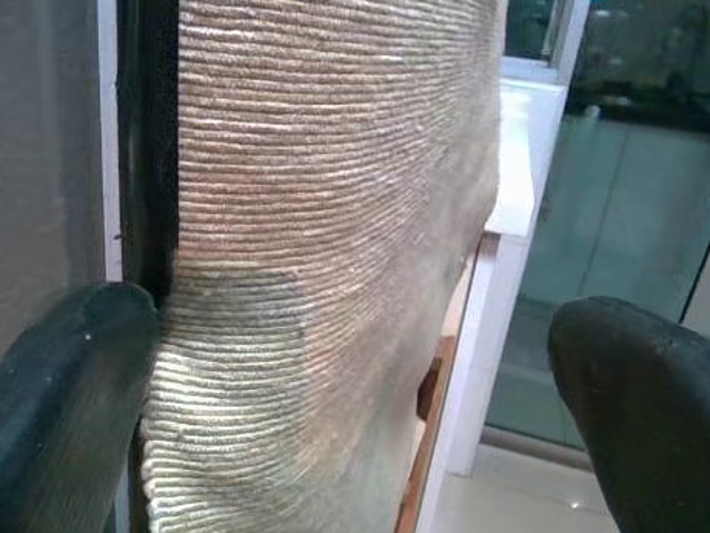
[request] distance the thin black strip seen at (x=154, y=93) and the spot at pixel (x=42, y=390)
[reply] 5.0 centimetres.
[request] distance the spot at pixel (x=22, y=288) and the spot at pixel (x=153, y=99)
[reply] 4.5 centimetres.
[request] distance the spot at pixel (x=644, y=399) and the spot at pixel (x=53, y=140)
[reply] 9.5 centimetres.
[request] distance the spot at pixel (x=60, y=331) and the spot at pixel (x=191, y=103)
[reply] 4.2 centimetres.
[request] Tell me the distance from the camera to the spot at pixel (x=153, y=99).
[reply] 9.5 centimetres.
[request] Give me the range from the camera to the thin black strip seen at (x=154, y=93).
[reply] 9.4 centimetres.
